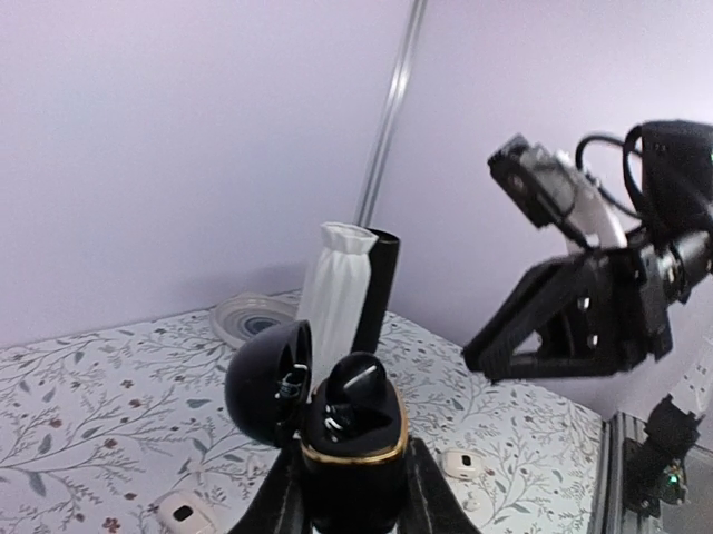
1. The spot at pixel [294, 58] vs the spot at pixel [469, 305]: is the first one nearer the camera?
[A] No
[B] Yes
B
2. Depth of the spot at pixel [447, 162] from the viewer?
[A] 157 centimeters
[B] 82 centimeters
[C] 300 centimeters
B
3. Judging from the image, how far is the spot at pixel [528, 467] from the spot at pixel [294, 58]?
[A] 263 centimeters
[B] 142 centimeters
[C] 77 centimeters
C
4. What distance is the spot at pixel [261, 177] from the camera at?
[A] 145 centimeters
[B] 46 centimeters
[C] 67 centimeters
[D] 98 centimeters
C
5. what is distance of the spot at pixel [528, 467] to the camera
[A] 44 centimeters
[B] 63 centimeters
[C] 31 centimeters
A
6. How far from the camera would you say the spot at pixel [284, 149] is?
[A] 126 centimeters
[B] 37 centimeters
[C] 20 centimeters
[D] 69 centimeters
D
7. What is the distance between the camera and the spot at pixel [530, 453]?
[A] 82 centimeters
[B] 48 centimeters
B
